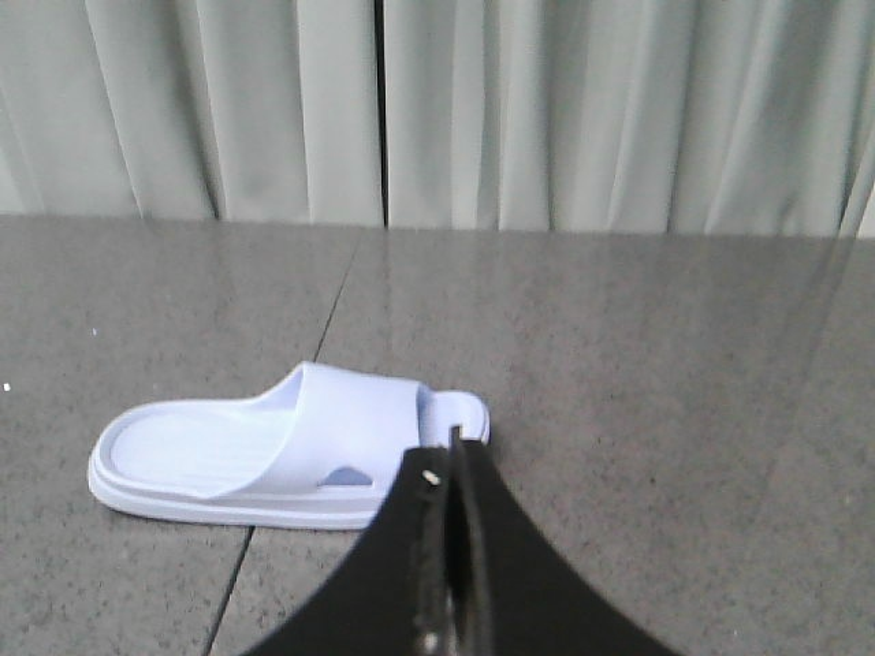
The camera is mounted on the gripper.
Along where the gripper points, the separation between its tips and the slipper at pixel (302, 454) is 22.2 centimeters.
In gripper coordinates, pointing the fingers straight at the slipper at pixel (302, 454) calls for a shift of 7.7 centimeters left and 13.3 centimeters down.
